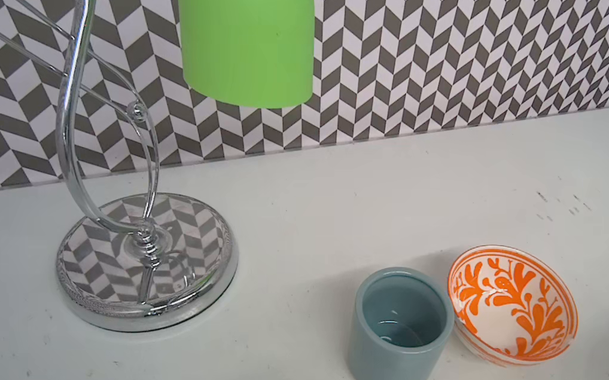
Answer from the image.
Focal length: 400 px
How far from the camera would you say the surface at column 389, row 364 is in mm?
272 mm
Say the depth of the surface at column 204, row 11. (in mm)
262 mm
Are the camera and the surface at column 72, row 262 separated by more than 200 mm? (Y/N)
Y
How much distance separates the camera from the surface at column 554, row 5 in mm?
590 mm
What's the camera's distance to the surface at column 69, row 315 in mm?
364 mm
